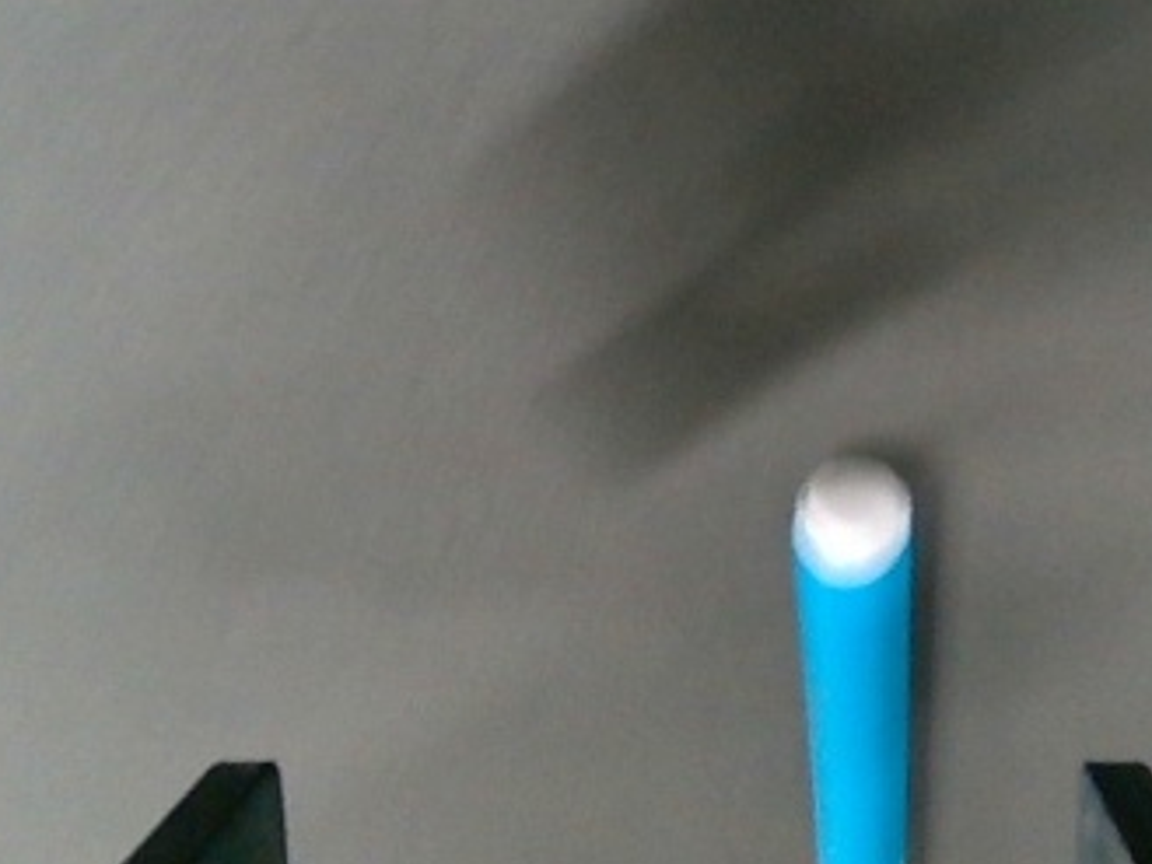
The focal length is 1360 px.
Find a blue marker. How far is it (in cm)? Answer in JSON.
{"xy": [856, 505], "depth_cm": 16.8}
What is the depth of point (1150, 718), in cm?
20.3
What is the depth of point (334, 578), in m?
0.193
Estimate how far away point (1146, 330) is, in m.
0.153
